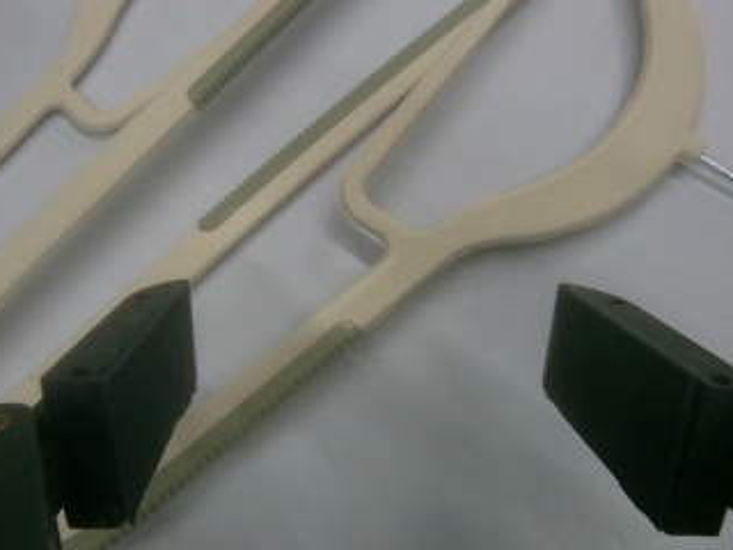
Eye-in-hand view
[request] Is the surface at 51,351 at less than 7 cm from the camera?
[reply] No.
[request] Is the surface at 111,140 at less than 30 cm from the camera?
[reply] Yes.
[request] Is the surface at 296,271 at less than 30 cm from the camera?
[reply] Yes.
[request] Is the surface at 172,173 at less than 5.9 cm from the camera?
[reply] No.
